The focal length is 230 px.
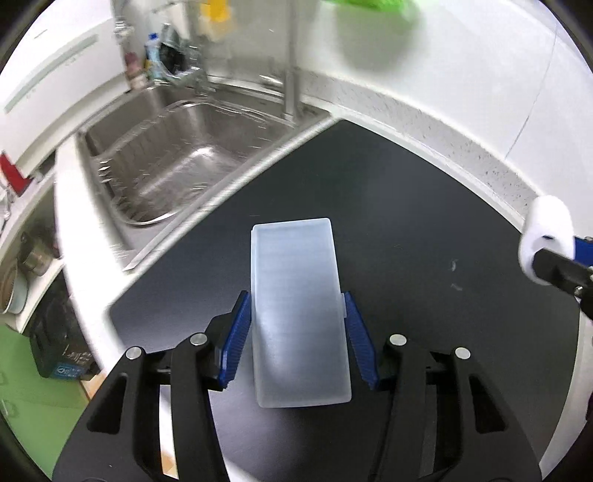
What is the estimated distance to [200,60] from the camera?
1.191 ft

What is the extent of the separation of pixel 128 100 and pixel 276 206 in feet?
2.611

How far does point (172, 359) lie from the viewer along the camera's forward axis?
6.2cm

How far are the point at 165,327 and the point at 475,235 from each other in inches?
14.51

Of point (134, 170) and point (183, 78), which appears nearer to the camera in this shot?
point (183, 78)

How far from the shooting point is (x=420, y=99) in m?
0.284

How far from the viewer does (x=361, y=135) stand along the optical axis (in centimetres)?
32.9

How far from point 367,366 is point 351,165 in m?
0.261

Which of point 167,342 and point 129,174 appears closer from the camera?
point 167,342

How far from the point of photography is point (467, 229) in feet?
0.775

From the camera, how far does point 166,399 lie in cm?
13.6

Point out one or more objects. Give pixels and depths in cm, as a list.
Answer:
- frosted plastic box [298, 315]: 11.5 cm

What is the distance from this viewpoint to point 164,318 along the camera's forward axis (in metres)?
0.176

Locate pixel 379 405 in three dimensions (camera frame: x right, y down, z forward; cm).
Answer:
(6.8, 13.5, 14.2)

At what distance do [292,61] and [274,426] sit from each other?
446 mm

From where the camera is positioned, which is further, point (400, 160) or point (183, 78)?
point (183, 78)

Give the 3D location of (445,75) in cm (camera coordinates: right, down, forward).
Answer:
(23.0, -25.4, 22.4)

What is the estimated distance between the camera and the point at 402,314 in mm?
184
